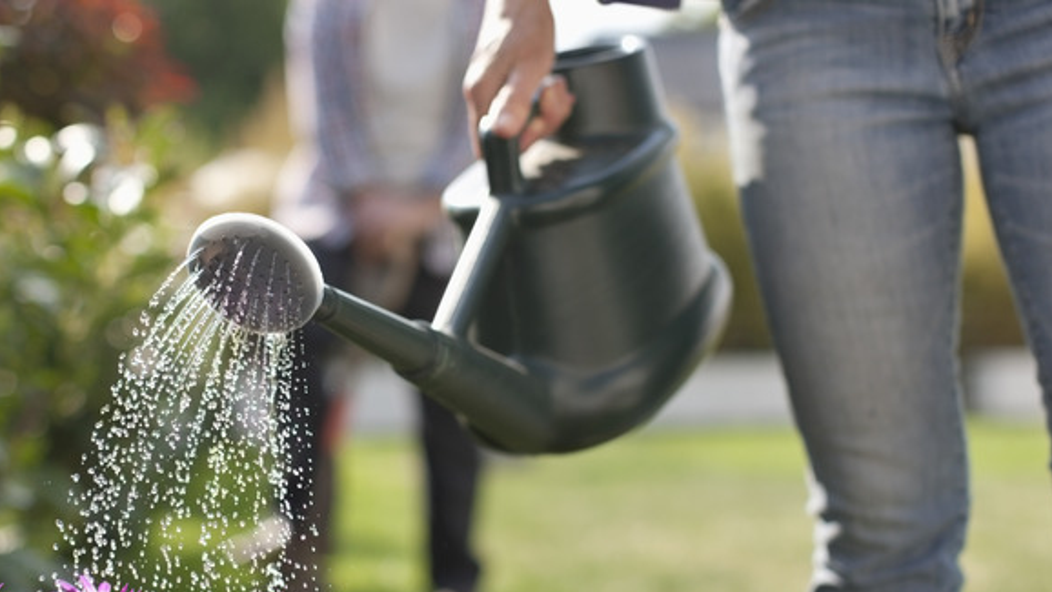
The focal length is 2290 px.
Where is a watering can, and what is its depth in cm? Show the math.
Pixel: (526, 275)
Endpoints: (232, 319), (705, 243)
Size in pixels = √((705 − 232)² + (319 − 243)²) = 479 px
Actual size ≈ 48.0 cm
Depth = focal length × actual size ÷ size in pixels = 2290 × 48.0 ÷ 479 = 229.5 cm
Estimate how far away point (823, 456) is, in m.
2.359
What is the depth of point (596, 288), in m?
2.320
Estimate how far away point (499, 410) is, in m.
2.171
